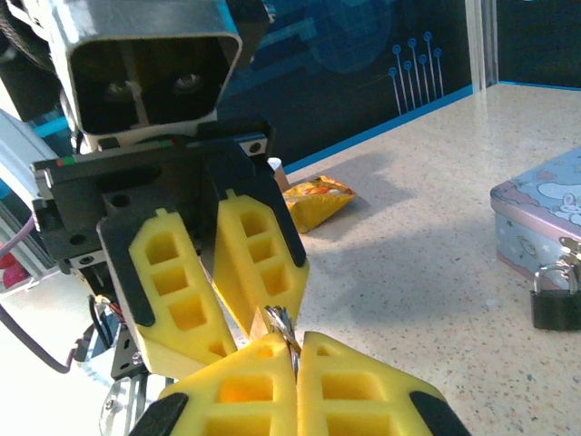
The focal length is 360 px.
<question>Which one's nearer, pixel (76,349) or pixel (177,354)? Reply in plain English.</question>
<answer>Pixel (177,354) is nearer the lens.</answer>
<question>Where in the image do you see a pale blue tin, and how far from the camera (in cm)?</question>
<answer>(543,213), 27.0 cm</answer>
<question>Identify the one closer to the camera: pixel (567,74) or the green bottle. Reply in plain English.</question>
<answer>This photo doesn't show any green bottle.</answer>
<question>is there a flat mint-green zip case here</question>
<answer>no</answer>
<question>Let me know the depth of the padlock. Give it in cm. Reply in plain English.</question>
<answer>The depth is 26.0 cm.</answer>
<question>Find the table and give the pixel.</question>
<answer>(418,227)</answer>
